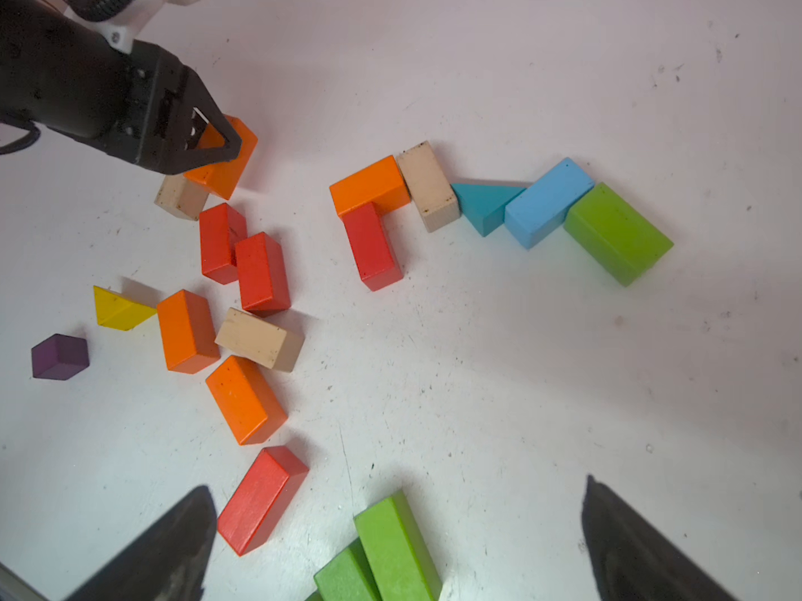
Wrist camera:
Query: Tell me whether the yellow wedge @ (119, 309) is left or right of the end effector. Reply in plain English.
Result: Left.
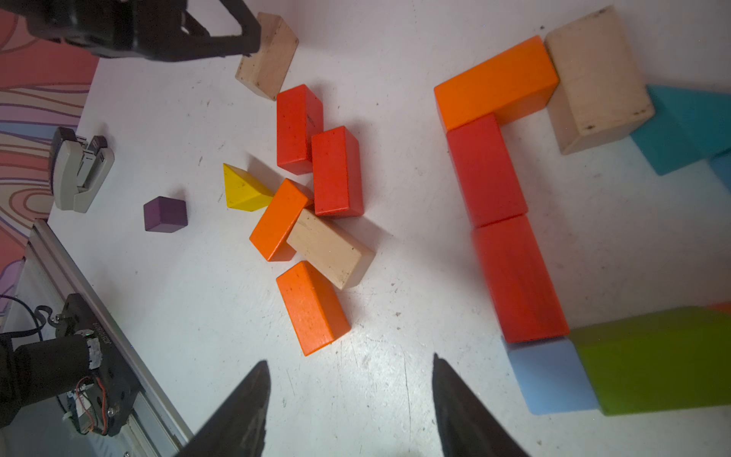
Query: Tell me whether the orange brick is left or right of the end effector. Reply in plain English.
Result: Left.
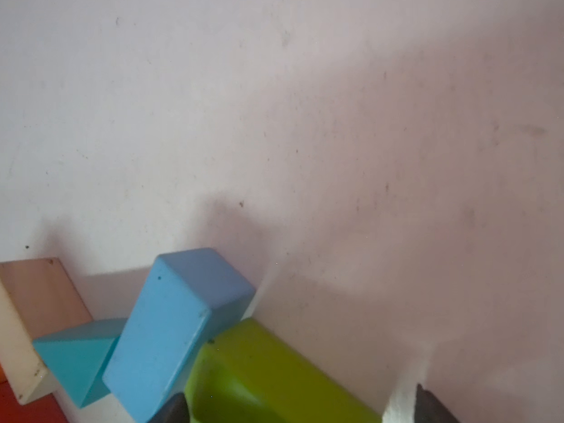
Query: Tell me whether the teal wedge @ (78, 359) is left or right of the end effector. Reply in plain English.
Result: Left.
